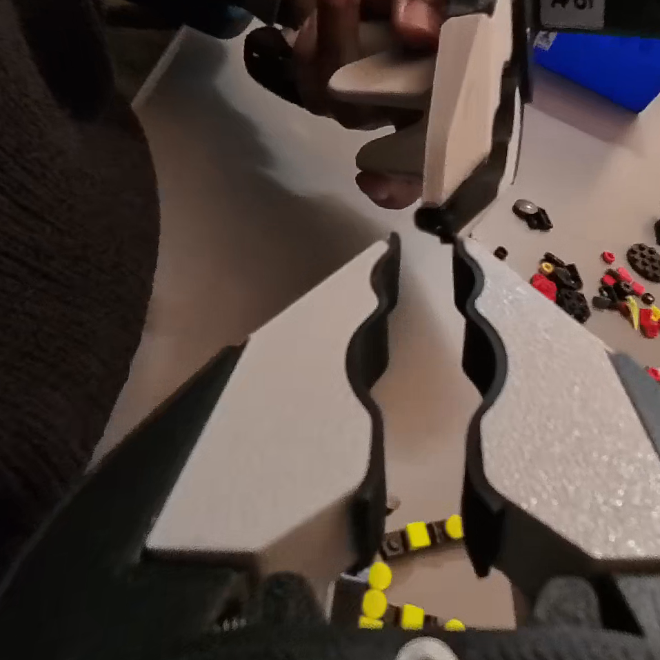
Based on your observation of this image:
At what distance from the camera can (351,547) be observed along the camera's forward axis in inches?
2.96

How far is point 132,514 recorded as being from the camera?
0.075 meters

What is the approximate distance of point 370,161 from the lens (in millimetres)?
204

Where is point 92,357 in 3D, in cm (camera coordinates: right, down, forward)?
(-7.3, 0.7, 19.8)

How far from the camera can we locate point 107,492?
7.8 centimetres

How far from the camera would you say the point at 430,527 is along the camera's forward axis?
207 millimetres

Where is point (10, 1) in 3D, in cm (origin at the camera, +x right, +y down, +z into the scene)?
(-9.8, -10.6, 19.0)

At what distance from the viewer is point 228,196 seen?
0.940ft

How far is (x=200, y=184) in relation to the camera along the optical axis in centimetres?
28.7

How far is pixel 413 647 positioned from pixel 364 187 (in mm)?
175

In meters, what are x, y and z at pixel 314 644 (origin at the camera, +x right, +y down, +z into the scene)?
(0.000, 0.029, 0.055)

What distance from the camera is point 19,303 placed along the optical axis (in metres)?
0.173

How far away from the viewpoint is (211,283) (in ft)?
0.840
